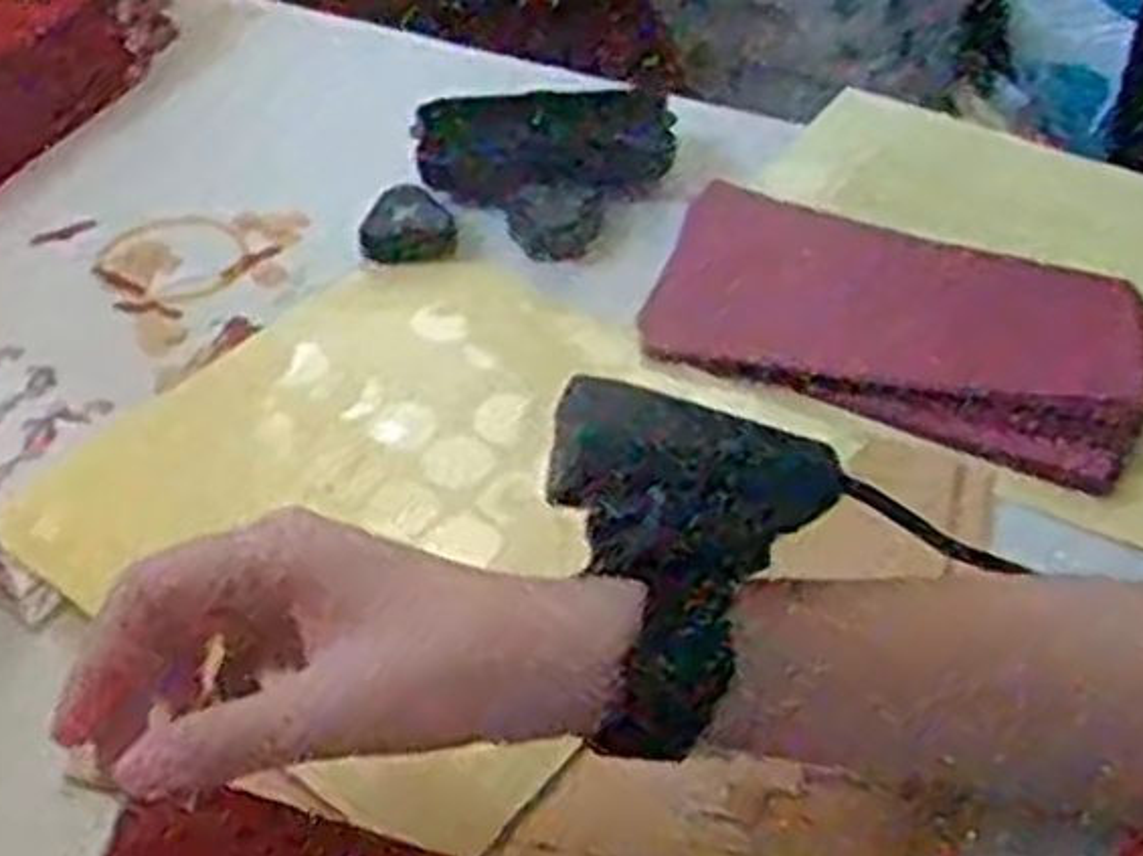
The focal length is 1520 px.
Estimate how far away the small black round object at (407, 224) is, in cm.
63.6
